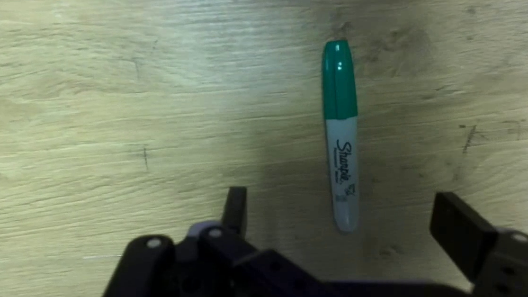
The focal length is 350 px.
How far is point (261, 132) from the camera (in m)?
0.261
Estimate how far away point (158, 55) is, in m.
0.244
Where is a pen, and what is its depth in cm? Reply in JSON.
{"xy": [339, 95], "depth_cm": 23.8}
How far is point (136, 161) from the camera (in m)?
0.265
